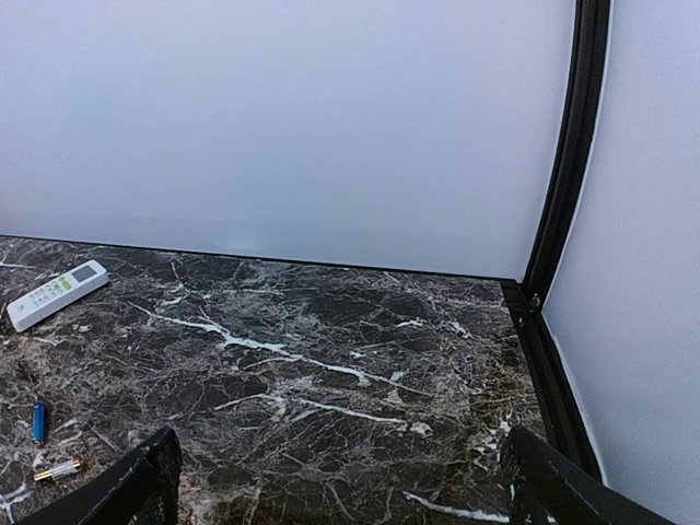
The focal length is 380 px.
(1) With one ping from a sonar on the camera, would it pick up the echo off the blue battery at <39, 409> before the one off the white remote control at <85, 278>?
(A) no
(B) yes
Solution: B
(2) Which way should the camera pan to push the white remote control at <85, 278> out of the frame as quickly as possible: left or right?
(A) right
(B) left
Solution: A
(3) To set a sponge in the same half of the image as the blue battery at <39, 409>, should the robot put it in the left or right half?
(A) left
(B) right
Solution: A
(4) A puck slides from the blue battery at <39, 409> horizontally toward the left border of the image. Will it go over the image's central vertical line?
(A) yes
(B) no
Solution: B
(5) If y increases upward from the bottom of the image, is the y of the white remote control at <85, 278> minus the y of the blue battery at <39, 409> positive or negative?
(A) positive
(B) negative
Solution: A
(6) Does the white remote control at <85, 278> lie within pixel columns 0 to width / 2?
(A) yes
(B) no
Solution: A
